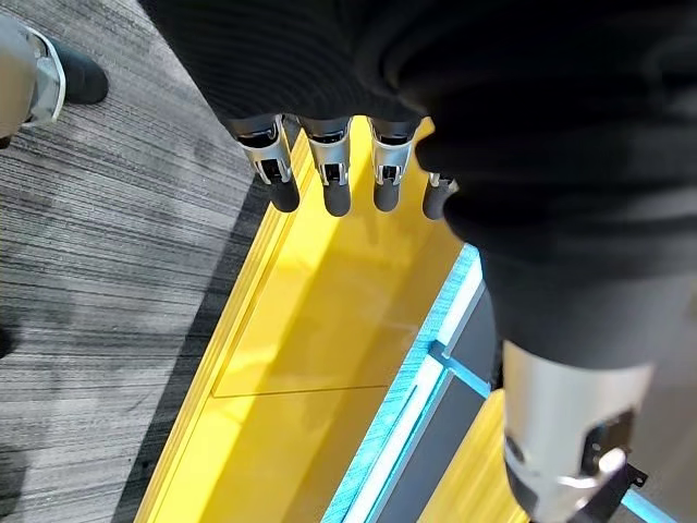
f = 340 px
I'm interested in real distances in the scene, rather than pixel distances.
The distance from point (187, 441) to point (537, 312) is twenty-five inches.
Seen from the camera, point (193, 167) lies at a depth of twenty-five inches.
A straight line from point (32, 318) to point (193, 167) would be fourteen inches long.
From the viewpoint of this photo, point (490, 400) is nine inches away.
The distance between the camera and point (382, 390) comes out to thirty-six inches.
